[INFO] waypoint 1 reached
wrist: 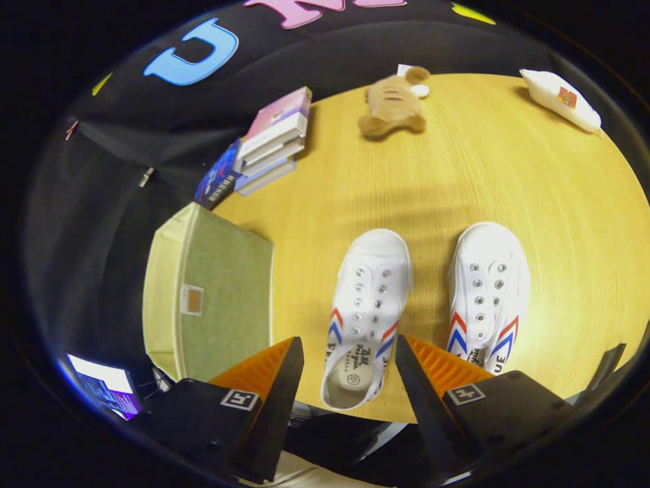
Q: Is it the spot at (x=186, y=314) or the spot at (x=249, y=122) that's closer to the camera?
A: spot at (x=186, y=314)
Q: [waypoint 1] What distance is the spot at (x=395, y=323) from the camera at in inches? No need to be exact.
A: 8
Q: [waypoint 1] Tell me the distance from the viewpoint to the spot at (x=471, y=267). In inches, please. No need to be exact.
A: 7
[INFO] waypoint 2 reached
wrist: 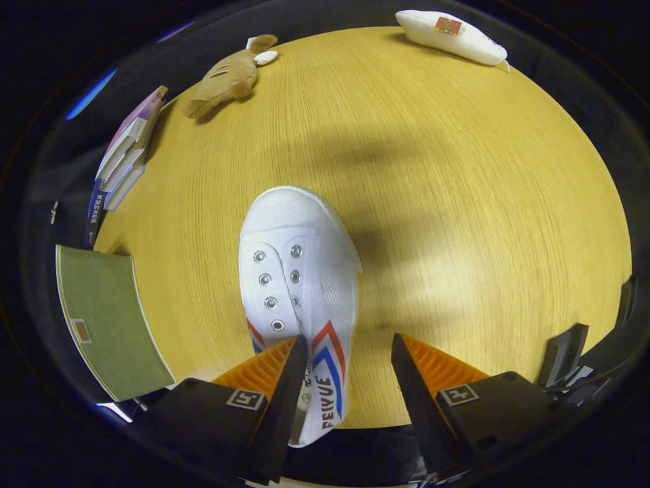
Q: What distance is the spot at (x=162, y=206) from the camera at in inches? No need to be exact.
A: 11
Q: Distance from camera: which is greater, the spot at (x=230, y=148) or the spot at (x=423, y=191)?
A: spot at (x=230, y=148)
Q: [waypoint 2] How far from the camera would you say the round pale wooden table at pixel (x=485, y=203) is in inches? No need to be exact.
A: 6
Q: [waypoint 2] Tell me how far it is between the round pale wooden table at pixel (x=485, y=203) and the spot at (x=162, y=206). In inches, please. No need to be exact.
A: 16
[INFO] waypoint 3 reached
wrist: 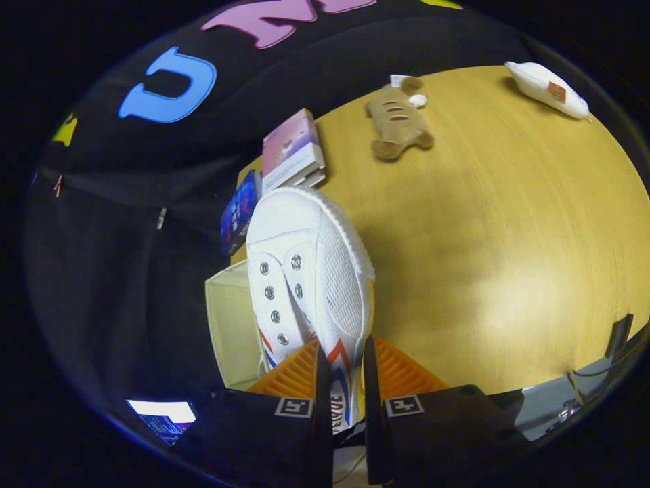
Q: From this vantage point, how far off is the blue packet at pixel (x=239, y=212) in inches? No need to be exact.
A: 24
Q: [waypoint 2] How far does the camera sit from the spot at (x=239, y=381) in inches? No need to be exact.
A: 3
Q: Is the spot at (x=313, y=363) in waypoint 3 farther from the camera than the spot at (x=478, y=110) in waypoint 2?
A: No.
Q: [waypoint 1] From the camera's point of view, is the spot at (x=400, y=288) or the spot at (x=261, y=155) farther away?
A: spot at (x=261, y=155)
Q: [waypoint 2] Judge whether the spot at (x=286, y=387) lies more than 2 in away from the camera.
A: Yes.
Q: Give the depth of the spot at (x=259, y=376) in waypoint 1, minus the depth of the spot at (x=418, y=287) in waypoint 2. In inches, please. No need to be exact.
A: -3
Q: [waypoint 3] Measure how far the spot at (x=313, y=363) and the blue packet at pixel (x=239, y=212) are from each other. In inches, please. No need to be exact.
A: 24
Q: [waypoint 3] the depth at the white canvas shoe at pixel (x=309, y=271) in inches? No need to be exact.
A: 5
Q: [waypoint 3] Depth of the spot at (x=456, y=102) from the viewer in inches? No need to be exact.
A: 13
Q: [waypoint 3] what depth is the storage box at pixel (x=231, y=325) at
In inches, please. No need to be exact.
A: 17
